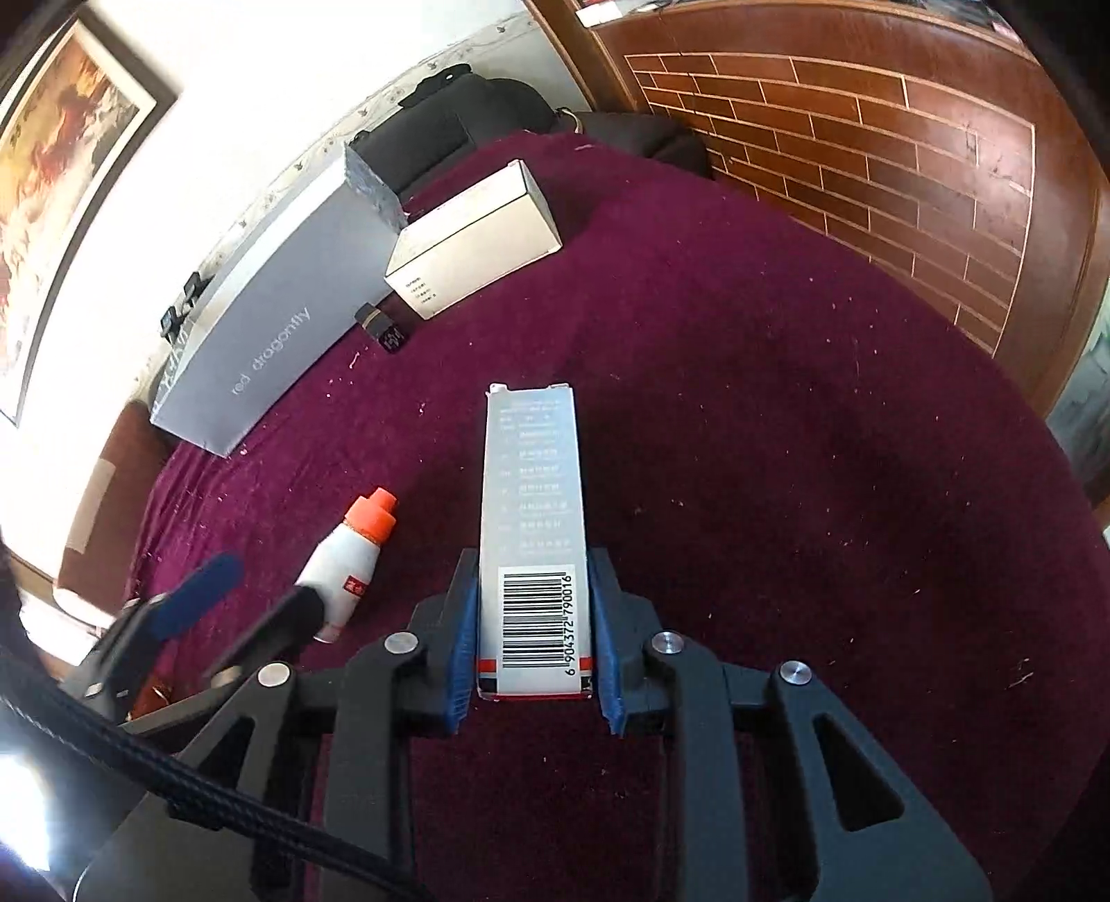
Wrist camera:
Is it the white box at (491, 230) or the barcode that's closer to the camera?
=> Going with the barcode.
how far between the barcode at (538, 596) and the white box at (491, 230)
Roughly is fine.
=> That's roughly 0.20 metres.
